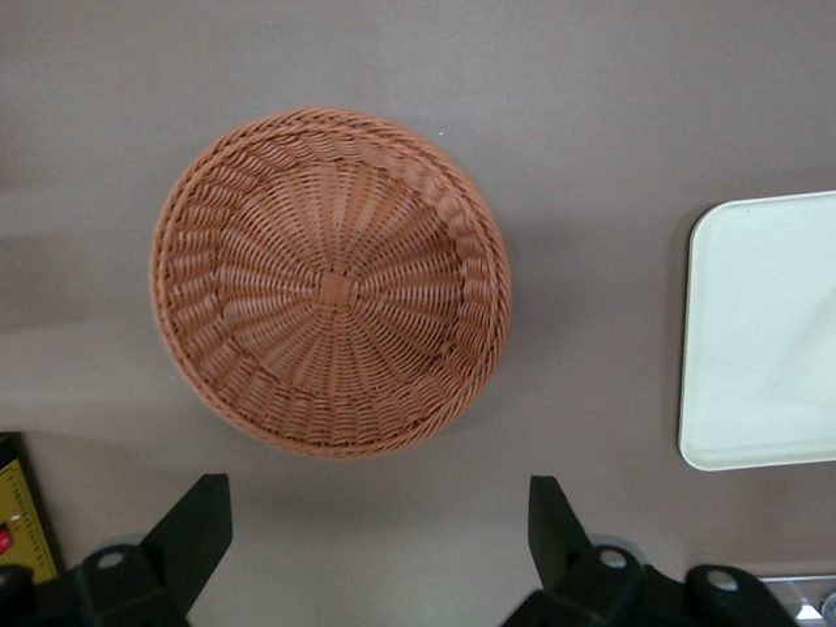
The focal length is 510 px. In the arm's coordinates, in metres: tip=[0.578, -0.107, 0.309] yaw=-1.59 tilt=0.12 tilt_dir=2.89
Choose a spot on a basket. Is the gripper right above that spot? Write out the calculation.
Basket: pixel (332, 274)
Where the gripper would land: (414, 285)
Offset right in the picture ≈ -0.072 m
Offset up in the picture ≈ 0.011 m
Picture right, in the arm's axes = (cos(yaw), sin(yaw)) = (cos(-1.59), sin(-1.59)) = (-0.019, -1.000)
Picture up, in the arm's axes = (-sin(yaw), cos(yaw)) = (1.000, -0.019)
Move = offset right * picture right + offset up * picture up = -0.072 * (-0.019, -1.000) + 0.011 * (1.000, -0.019) = (0.012, 0.072) m
New position = tip + move = (0.578, -0.107) + (0.012, 0.072) = (0.590, -0.035) m
Distance to move = sqrt(0.012^2 + 0.072^2) = 0.073 m
Lined up (within 0.02 m)? 0.073 >= 0.02, so no
